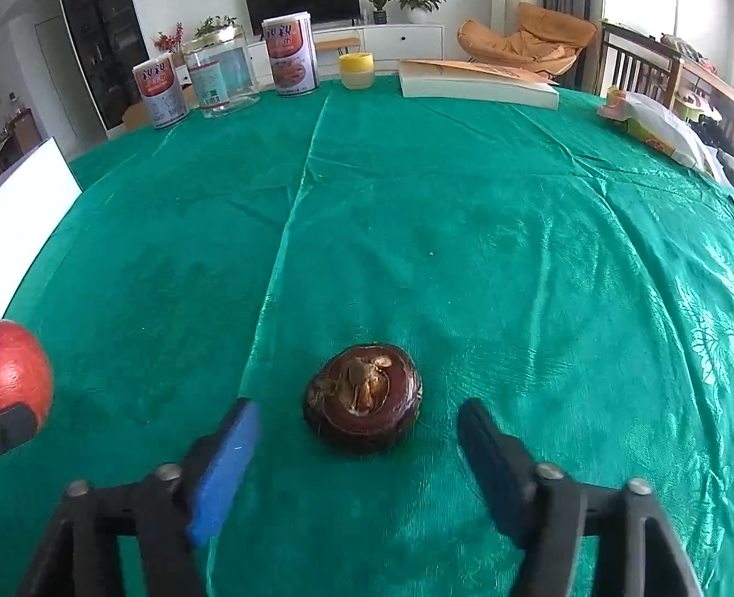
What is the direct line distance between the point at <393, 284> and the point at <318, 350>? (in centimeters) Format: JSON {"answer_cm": 5.1}
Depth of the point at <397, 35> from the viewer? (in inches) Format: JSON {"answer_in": 78.7}
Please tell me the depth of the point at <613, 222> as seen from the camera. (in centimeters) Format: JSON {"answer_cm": 19.7}
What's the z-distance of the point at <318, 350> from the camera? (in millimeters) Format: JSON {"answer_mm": 151}
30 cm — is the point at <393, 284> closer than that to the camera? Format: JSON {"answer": true}
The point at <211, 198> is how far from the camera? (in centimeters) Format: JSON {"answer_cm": 24.3}
